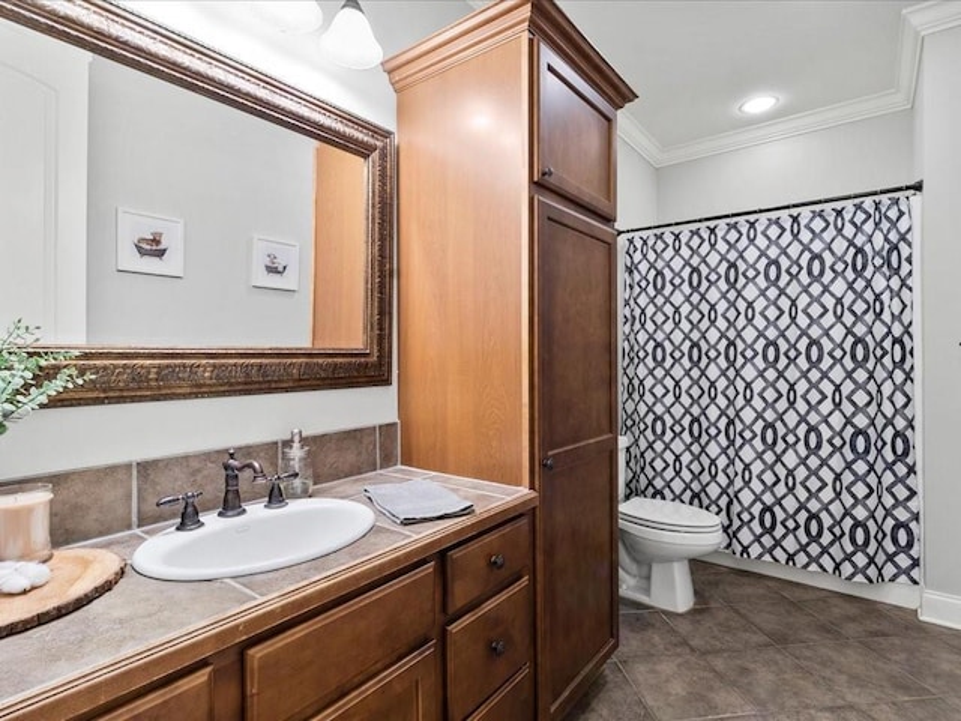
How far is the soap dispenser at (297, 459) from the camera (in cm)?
138.1
